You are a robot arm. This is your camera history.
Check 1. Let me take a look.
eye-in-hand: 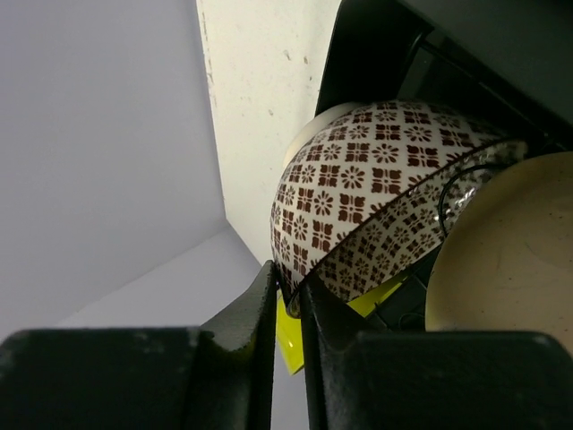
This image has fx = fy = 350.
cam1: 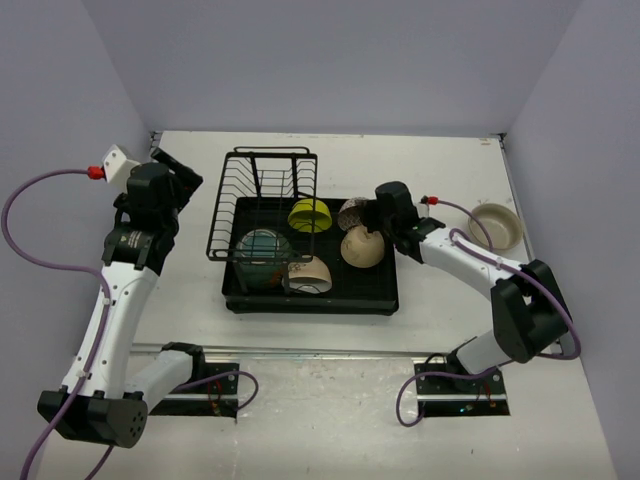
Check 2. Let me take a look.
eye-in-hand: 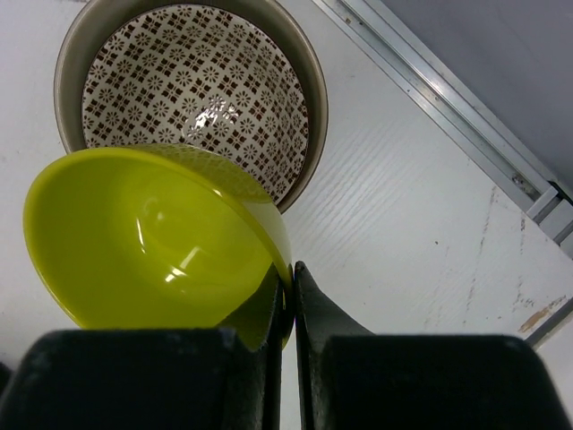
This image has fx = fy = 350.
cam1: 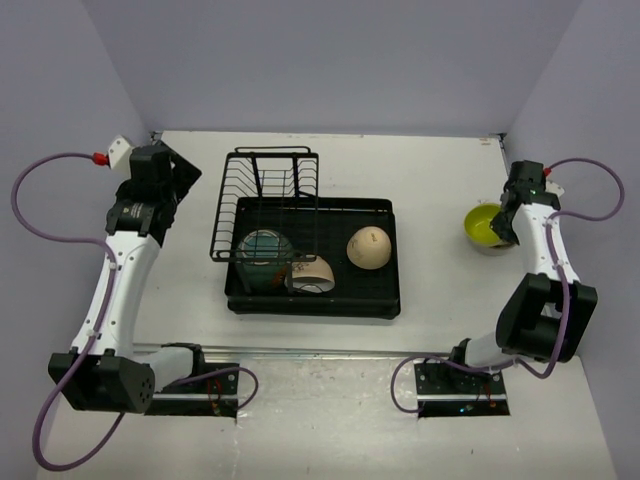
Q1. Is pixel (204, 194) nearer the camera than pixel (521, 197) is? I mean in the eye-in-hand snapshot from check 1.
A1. no

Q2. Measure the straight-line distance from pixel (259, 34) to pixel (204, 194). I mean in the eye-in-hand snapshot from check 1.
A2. 44.6 cm

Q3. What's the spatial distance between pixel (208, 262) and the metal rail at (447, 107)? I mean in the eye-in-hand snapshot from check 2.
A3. 21.4 cm

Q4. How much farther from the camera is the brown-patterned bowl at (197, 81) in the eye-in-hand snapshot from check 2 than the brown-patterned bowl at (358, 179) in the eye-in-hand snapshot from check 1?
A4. 11.0 cm

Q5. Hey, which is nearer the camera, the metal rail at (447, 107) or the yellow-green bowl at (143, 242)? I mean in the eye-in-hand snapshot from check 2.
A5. the yellow-green bowl

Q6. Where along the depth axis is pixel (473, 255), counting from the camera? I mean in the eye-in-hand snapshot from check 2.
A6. 28.4 cm

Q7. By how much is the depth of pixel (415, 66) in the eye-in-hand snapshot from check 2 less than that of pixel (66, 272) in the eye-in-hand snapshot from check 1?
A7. 38.2 cm

